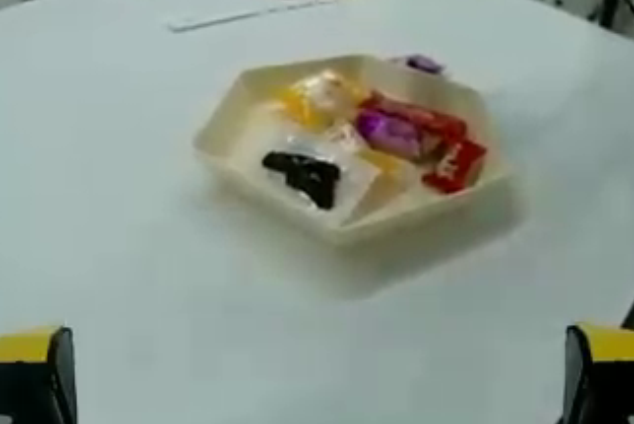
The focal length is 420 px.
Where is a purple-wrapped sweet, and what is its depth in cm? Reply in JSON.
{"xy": [390, 135], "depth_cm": 29.2}
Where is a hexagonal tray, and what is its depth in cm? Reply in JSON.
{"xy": [219, 141], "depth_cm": 28.2}
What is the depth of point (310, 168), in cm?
25.2
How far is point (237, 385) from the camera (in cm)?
16.2
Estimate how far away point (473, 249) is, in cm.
23.0
